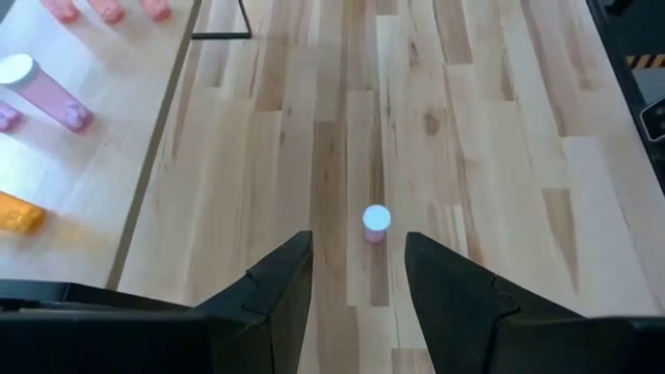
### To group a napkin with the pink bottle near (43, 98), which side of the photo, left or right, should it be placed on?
Left

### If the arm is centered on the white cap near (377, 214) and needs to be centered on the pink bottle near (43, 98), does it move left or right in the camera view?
Left

